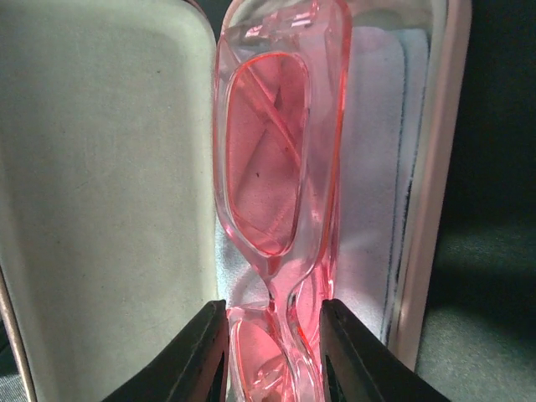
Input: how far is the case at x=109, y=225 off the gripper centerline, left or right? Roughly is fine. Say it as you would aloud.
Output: Left two inches.
